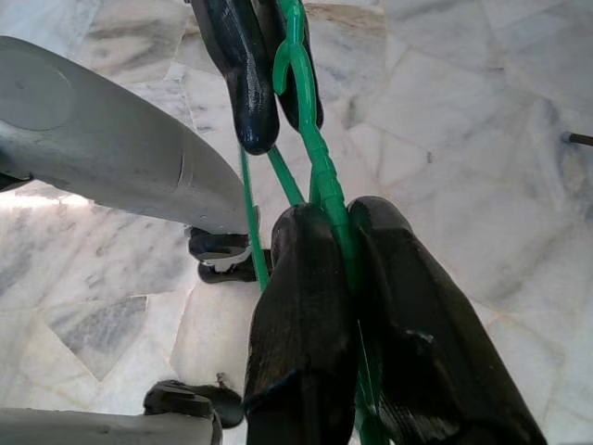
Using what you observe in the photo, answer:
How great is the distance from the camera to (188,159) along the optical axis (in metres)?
0.323

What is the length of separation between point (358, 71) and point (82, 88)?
3.058 ft

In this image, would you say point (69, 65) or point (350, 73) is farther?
point (350, 73)

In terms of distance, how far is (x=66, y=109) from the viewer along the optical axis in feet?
0.762

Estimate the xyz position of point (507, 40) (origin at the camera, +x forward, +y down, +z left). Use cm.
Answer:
(108.1, -51.6, -61.4)

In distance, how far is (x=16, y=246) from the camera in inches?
34.32

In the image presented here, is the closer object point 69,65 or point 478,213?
point 69,65

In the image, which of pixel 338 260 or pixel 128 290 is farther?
pixel 128 290

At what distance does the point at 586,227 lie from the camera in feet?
2.886

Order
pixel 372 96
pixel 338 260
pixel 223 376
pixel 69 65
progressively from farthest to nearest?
1. pixel 372 96
2. pixel 223 376
3. pixel 69 65
4. pixel 338 260

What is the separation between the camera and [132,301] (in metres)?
0.807

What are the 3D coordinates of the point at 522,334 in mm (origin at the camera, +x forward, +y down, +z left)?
(782, 248, -476)

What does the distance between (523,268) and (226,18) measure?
92.1 cm

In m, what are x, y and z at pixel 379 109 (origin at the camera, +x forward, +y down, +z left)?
(1.003, -0.289, -0.222)

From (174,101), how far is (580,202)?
1080 mm

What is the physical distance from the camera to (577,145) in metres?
0.951

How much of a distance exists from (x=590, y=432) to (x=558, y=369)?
0.112 meters

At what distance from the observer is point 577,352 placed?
76.5 cm

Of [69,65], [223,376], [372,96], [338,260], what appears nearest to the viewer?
[338,260]

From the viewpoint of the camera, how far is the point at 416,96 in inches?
39.97

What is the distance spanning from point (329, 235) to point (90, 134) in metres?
0.227

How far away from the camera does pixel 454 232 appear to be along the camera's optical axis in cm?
87.7

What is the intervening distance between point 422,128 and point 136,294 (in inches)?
31.84
